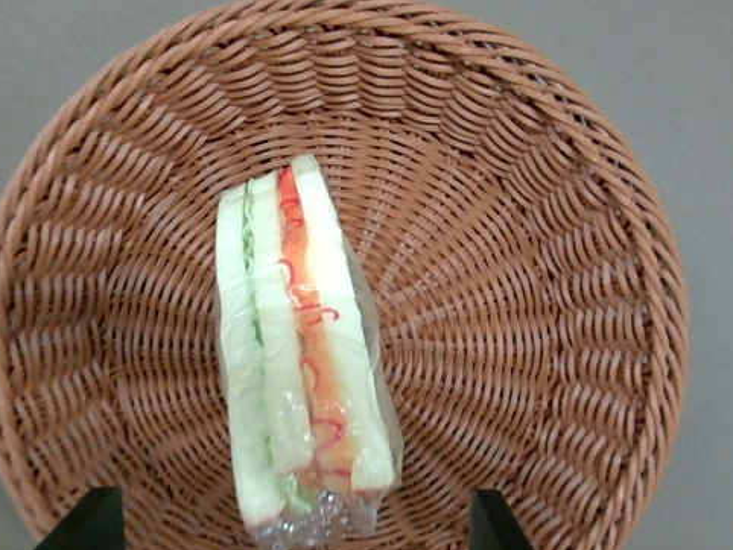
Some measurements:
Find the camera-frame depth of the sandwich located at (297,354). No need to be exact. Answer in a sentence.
The sandwich located at (297,354) is at a depth of 7 in.
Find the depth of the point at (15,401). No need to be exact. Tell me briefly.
The point at (15,401) is at a depth of 9 in.
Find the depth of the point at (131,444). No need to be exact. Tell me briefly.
The point at (131,444) is at a depth of 11 in.
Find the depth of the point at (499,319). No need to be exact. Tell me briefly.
The point at (499,319) is at a depth of 11 in.
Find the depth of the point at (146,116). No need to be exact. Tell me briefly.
The point at (146,116) is at a depth of 10 in.
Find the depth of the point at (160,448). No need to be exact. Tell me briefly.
The point at (160,448) is at a depth of 11 in.
